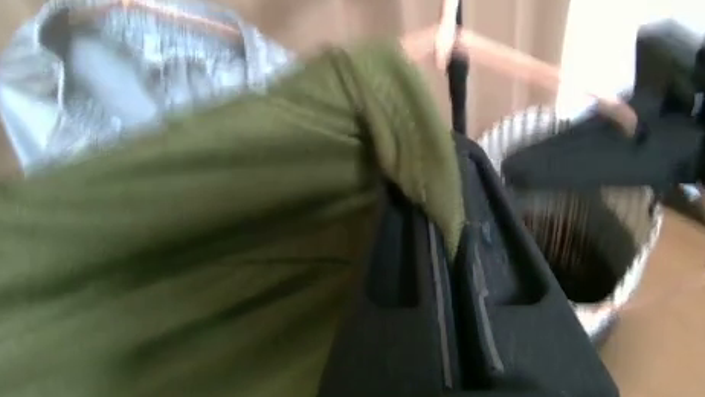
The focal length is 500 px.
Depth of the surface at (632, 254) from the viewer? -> About 94.3 cm
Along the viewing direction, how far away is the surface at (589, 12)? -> About 119.4 cm
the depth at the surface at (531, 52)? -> About 113.4 cm
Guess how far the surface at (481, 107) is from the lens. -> About 109.4 cm
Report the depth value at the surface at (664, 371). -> About 103.0 cm
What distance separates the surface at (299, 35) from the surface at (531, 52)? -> About 64.9 cm
